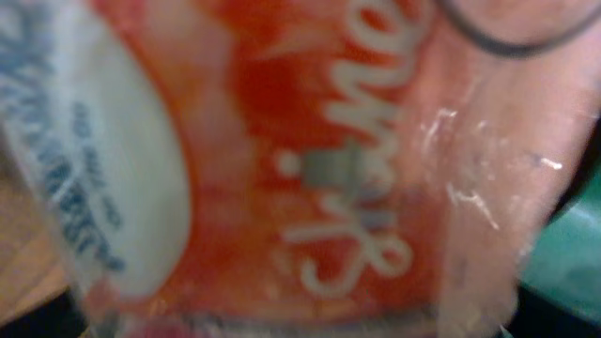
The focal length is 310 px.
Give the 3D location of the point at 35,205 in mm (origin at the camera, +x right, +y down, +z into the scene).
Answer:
(-85, 12, 98)

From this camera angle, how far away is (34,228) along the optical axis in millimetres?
103

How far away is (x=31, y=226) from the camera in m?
0.10

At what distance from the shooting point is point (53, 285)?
114 millimetres

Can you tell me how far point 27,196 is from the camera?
0.319 ft

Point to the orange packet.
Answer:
[310, 169]

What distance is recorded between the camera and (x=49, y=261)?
0.11m

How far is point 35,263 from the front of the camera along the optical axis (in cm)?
10.9

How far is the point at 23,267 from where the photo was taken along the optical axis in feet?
0.36

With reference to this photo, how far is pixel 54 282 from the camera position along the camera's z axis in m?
0.11
